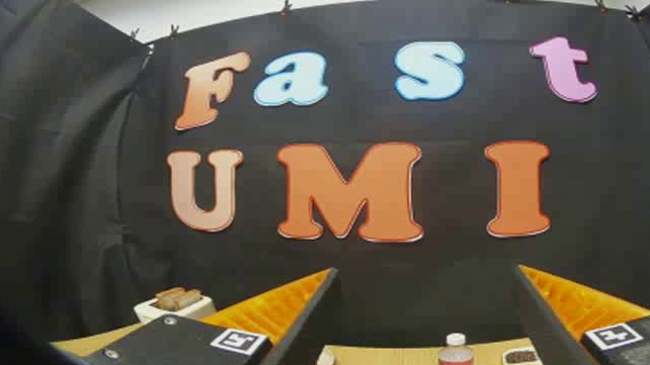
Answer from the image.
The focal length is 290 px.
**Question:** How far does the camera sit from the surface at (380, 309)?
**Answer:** From the viewpoint of this photo, the surface at (380, 309) is 55.8 cm away.

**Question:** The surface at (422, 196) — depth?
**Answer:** The camera sees the surface at (422, 196) at a depth of 55.1 cm.

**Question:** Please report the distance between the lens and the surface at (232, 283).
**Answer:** The camera sees the surface at (232, 283) at a depth of 66.1 cm.

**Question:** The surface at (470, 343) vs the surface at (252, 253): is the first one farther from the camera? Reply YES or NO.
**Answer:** NO.

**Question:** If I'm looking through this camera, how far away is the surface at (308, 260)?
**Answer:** Relative to the camera, the surface at (308, 260) sits at a depth of 61.2 cm.

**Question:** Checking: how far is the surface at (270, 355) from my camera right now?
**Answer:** The camera is separated from the surface at (270, 355) by 7.6 cm.

